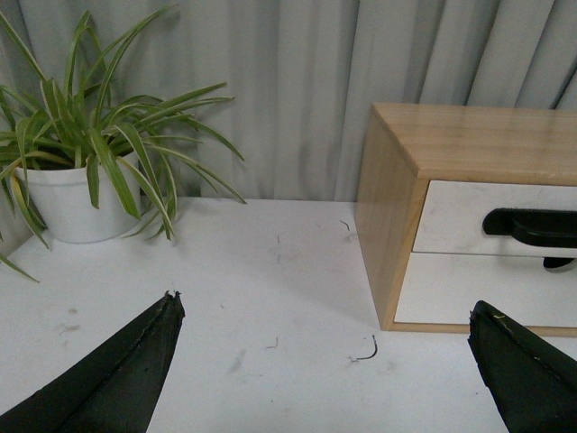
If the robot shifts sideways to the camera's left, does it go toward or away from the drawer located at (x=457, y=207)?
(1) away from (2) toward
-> (1) away from
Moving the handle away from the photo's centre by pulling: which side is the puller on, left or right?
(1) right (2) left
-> (1) right
